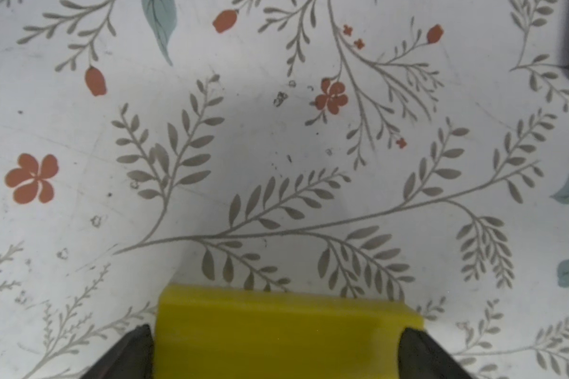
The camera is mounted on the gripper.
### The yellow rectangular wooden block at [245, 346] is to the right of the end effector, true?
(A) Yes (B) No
B

